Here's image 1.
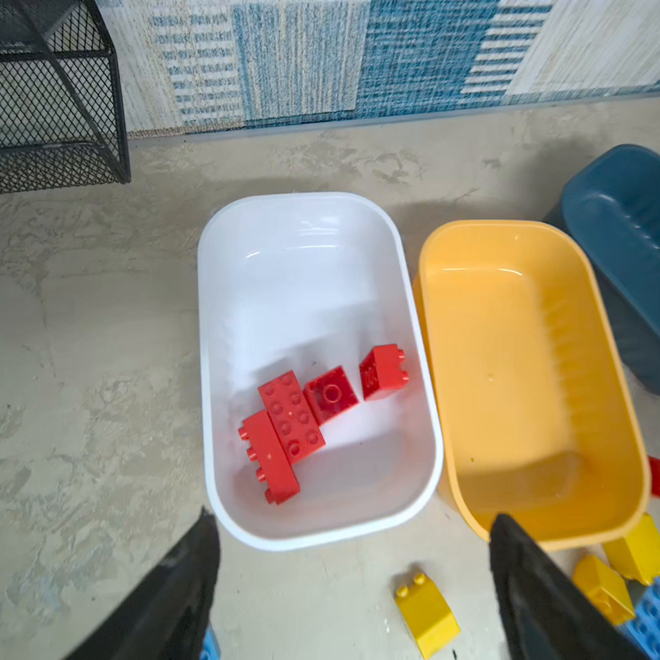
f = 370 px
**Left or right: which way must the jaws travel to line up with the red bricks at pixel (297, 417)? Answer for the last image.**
left

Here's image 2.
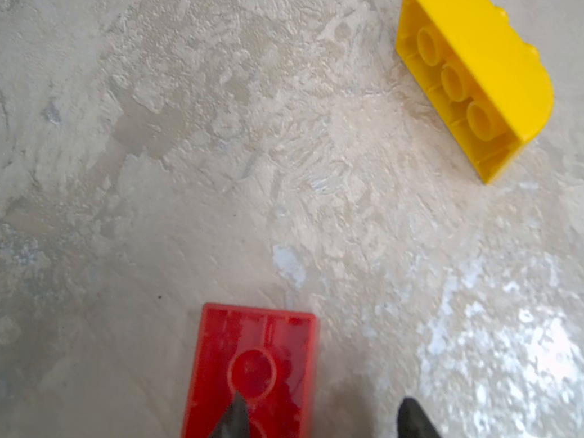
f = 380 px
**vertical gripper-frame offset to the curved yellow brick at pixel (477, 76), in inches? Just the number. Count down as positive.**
-3

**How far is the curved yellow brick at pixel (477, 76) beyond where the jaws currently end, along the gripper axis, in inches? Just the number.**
2

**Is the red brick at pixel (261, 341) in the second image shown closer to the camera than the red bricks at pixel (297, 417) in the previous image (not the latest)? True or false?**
true

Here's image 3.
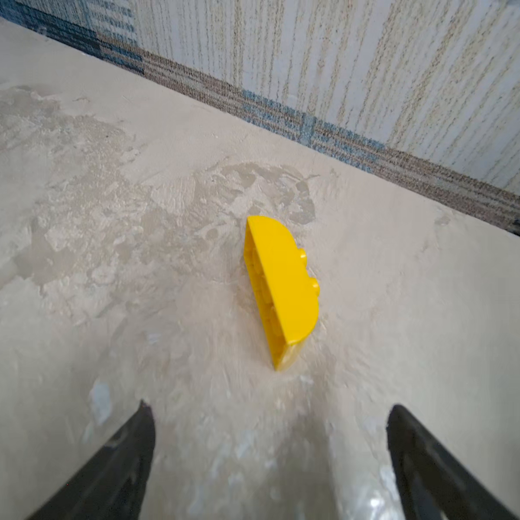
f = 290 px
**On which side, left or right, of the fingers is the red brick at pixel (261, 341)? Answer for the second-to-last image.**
left

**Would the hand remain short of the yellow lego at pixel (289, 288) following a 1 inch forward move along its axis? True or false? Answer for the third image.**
true

